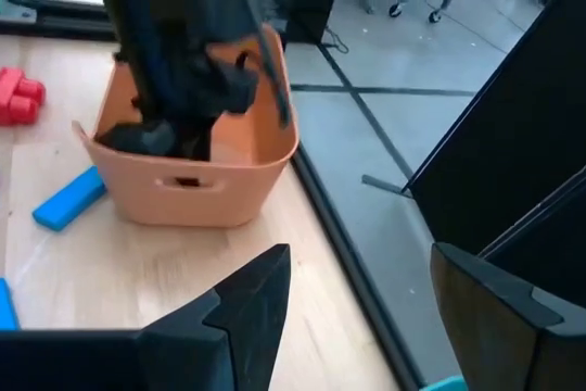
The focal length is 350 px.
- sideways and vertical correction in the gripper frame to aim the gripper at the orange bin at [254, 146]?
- Left: 4.1 in, down: 1.7 in
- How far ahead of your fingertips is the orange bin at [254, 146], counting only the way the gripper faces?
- 13.7 in
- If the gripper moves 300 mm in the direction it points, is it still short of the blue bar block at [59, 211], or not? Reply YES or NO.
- NO
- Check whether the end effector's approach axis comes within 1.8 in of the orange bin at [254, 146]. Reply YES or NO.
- NO
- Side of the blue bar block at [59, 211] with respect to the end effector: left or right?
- Left
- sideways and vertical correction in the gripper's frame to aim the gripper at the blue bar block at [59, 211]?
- Left: 10.3 in, down: 2.8 in
